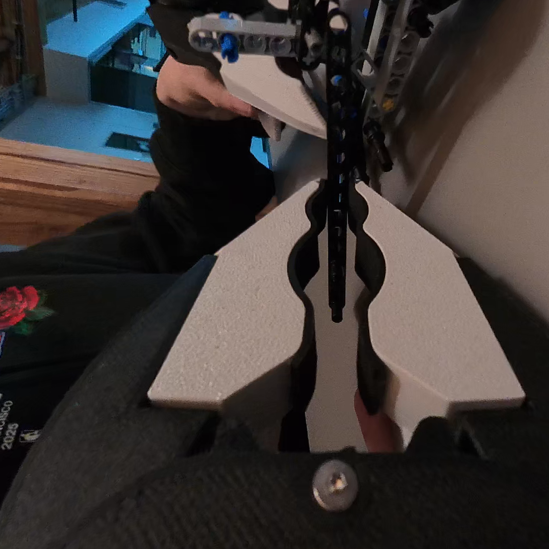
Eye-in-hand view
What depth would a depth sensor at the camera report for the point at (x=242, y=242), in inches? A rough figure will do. About 4 in.
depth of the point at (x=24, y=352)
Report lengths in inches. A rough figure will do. About 12 in.
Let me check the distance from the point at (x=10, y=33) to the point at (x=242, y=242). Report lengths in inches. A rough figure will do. About 232 in.
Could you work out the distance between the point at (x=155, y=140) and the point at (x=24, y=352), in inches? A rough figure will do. About 7 in.
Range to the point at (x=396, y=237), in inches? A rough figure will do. About 4 in.
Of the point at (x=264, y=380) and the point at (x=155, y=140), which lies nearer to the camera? The point at (x=264, y=380).
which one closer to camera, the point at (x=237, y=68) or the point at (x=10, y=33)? The point at (x=237, y=68).
